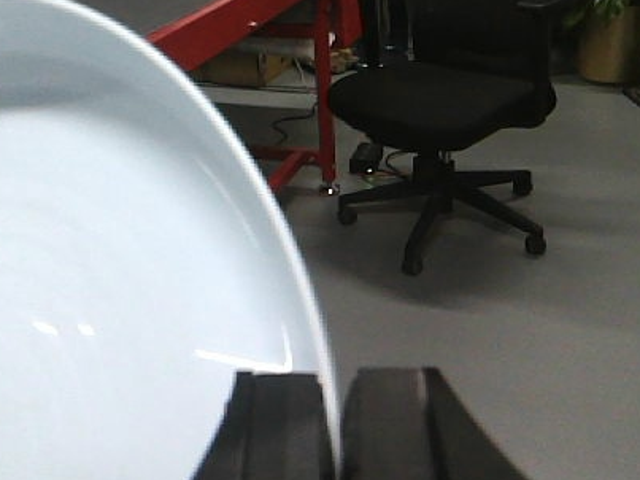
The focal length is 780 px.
Point to the plain white plate, then give the depth in meters. (30, 315), 0.17 m
please estimate depth for pixel (637, 224)
(in meters) 2.31
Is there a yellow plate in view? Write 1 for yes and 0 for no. 0
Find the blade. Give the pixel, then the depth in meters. not visible
